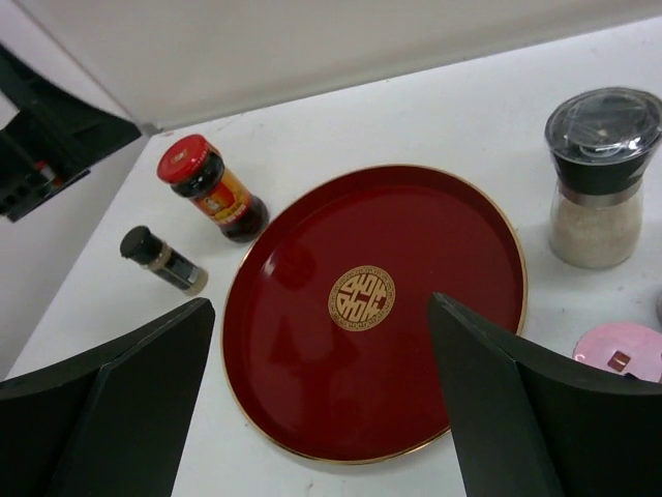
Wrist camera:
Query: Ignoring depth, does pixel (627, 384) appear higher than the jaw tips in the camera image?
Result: No.
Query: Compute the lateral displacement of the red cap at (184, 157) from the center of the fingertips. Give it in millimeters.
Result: Something like 151 millimeters to the left.
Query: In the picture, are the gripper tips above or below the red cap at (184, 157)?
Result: In the picture, the gripper tips are below the red cap at (184, 157).
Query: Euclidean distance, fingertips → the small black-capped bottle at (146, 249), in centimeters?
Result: I'd put it at 35.6 centimeters.
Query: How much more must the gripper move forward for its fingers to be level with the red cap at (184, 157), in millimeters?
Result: 274 millimeters in the pointing direction.
